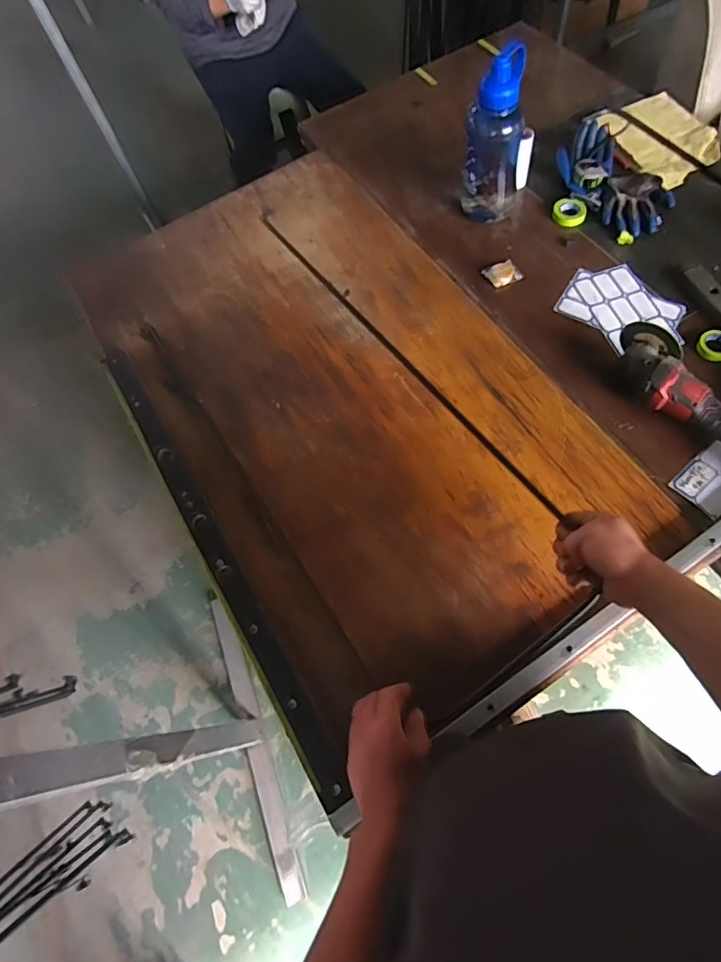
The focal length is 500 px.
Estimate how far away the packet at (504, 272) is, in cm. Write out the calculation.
Edge pixels: (486, 280), (517, 267)
Physical size ≈ 6.4 cm
Size in pixels = sqrt((517 - 486)^2 + (280 - 267)^2) = 34 px
Depth = focal length * physical size / size in pixels = 500 * 6.4 / 34 = 94.1 cm
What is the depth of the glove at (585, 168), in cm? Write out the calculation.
Edge pixels: (595, 117), (570, 194)
Physical size ≈ 17.0 cm
Size in pixels = sqrt((595 - 570)^2 + (194 - 117)^2) = 81 px
Depth = focal length * physical size / size in pixels = 500 * 17.0 / 81 = 104.9 cm
